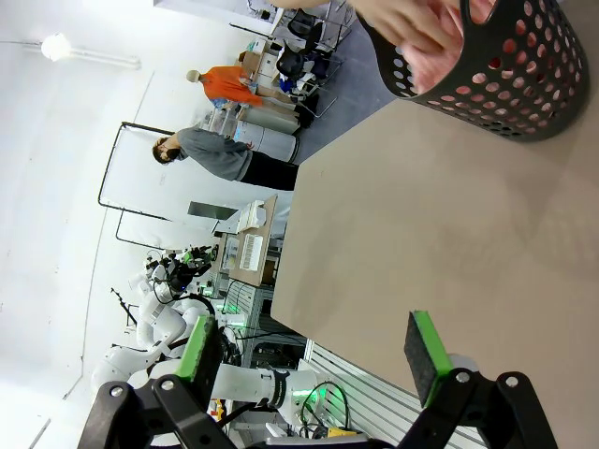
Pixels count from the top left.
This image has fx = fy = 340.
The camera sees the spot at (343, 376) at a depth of 0.9 m.
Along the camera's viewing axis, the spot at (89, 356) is 3.8 m out.
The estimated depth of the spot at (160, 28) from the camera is 3.6 m.
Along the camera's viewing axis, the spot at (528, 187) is 0.4 m out.
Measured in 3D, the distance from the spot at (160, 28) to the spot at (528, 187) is 4.7 m.
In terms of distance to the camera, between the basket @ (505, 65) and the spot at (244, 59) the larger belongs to the spot at (244, 59).
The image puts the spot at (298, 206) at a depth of 1.2 m.
